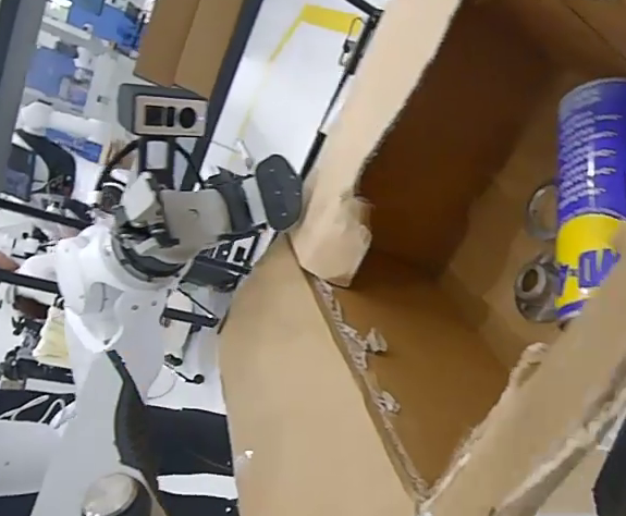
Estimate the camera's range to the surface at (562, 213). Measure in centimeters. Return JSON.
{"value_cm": 32.4}

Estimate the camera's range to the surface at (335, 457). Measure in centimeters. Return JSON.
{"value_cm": 29.7}

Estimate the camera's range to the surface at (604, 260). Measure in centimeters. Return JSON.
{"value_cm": 28.6}

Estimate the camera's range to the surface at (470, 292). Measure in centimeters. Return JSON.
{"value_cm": 46.5}

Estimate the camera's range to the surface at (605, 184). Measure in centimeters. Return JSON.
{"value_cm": 30.1}

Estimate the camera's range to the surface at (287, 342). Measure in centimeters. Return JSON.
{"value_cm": 39.2}

